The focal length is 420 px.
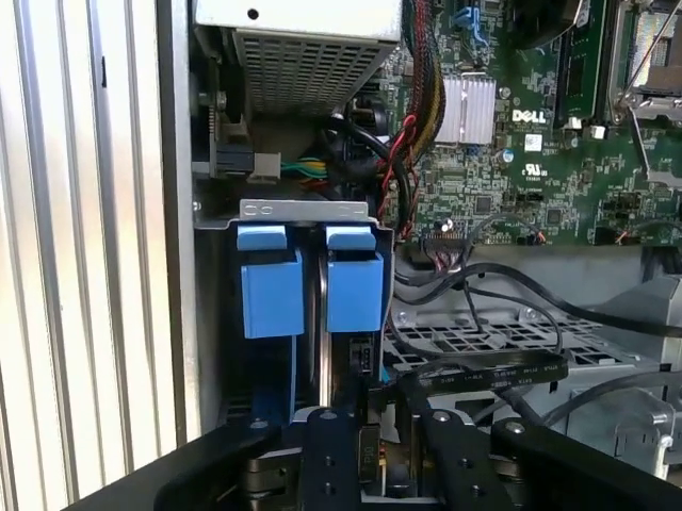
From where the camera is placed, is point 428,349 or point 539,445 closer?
point 539,445

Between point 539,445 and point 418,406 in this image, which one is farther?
point 418,406

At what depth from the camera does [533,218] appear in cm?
31.2

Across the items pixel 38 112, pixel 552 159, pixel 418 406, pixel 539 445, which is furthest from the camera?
pixel 552 159

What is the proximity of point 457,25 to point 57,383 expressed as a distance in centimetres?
36.2

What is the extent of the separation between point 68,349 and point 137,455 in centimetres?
9.0

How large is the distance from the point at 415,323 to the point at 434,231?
7.1 cm

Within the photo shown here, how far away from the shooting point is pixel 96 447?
0.295m

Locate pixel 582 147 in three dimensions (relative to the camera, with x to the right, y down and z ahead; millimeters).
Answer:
(179, -84, 309)

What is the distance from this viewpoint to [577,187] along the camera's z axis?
0.315 metres

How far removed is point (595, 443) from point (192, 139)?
0.250 m

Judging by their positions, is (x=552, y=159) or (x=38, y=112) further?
(x=552, y=159)

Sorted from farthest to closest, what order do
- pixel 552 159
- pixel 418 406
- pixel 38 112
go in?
pixel 552 159 > pixel 38 112 > pixel 418 406

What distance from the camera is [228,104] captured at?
162mm

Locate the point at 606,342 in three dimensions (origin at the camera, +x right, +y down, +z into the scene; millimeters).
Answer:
(180, 55, 283)

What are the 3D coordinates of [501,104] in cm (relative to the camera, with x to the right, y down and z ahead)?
(11.2, -10.9, 29.2)

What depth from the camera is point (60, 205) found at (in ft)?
0.891

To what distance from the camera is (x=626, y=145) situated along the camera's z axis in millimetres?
317

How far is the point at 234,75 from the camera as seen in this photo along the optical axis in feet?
0.525

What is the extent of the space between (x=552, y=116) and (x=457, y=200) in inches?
3.66

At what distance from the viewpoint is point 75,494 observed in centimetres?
29.7

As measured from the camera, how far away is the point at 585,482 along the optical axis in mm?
79
